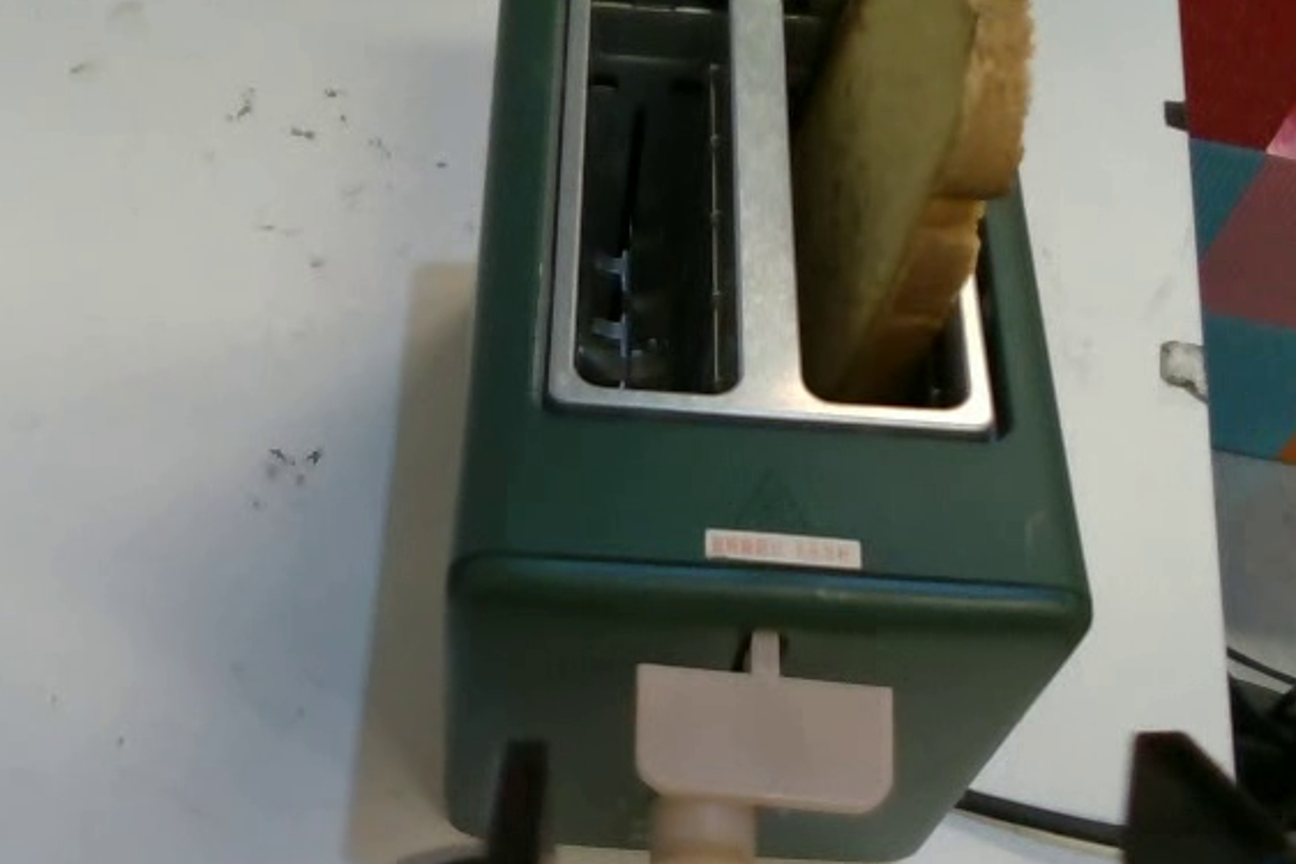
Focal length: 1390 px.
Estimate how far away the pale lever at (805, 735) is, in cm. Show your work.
Real size ≈ 5.1 cm
Opposite edges: (644, 782), (894, 710)
Apparent size = √((894 − 644)² + (782 − 710)²) = 260 px
Depth = focal length × real size / apparent size = 1390 × 5.1 / 260 = 27.3 cm
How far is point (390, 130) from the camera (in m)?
0.542
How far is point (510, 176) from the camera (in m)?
0.322
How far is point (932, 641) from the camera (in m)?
0.274
